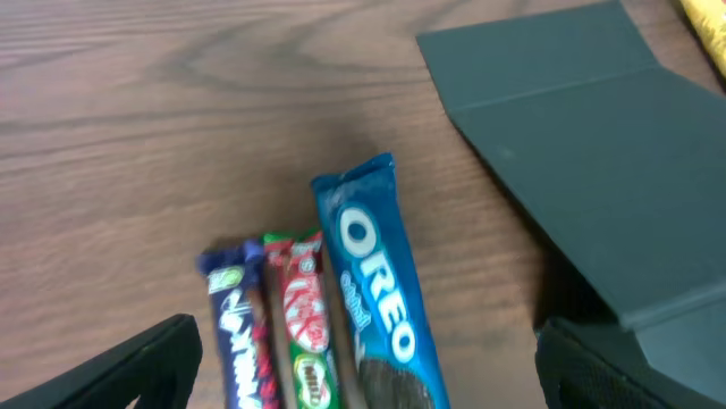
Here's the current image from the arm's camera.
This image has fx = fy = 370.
<question>how far and which way, in camera directions (left/right, up/down, forward/back), is the KitKat bar at (293, 251) from the blue chocolate bar at (230, 267)? (Unit: centimeters) Count right and up and forward as positive. Return JSON.</question>
<answer>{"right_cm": 3.5, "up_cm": 0.8, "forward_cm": 0.9}</answer>
<question>which direction does the blue oreo packet need to be dragged to reach the blue chocolate bar at (230, 267), right or left? Return JSON.</question>
<answer>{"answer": "left"}</answer>
<question>To reach the blue chocolate bar at (230, 267), which vertical direction in the picture must the blue oreo packet travel? Return JSON.</question>
<answer>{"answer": "down"}</answer>
